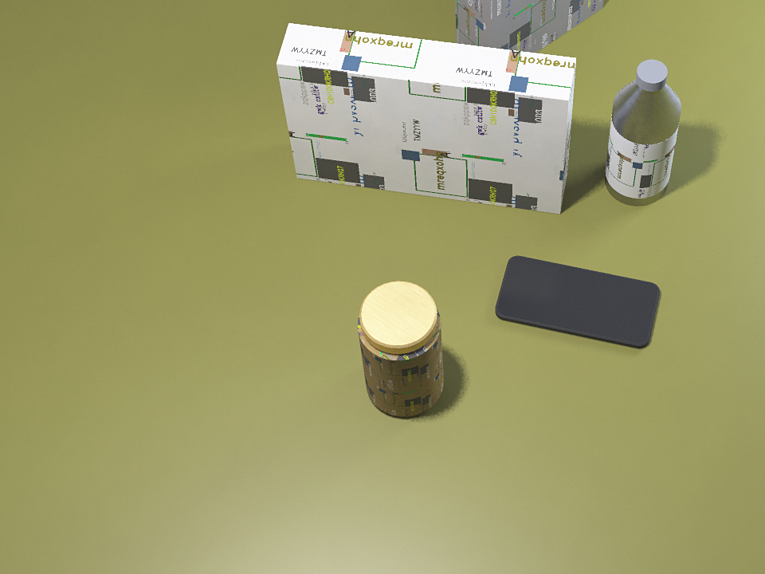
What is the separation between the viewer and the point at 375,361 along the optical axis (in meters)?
1.441

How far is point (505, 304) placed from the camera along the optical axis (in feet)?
5.189

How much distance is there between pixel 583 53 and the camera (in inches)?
69.21

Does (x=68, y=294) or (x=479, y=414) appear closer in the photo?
(x=479, y=414)

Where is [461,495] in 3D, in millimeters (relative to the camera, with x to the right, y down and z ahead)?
(77, 202, 1483)

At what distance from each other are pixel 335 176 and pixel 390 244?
10.2 centimetres

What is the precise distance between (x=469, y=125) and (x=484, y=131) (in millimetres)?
16

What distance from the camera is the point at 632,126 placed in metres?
1.536

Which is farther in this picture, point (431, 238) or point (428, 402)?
point (431, 238)

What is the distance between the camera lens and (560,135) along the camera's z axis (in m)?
1.527

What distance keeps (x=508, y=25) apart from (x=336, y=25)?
0.227 m

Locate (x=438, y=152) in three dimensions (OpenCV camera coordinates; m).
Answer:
(0.059, -0.140, 1.594)

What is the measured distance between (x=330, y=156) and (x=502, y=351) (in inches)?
11.17

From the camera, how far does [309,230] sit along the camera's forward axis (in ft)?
5.424

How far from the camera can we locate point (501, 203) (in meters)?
1.651

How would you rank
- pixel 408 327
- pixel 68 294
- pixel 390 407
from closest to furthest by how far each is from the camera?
pixel 408 327
pixel 390 407
pixel 68 294

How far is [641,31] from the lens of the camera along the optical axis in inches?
69.69
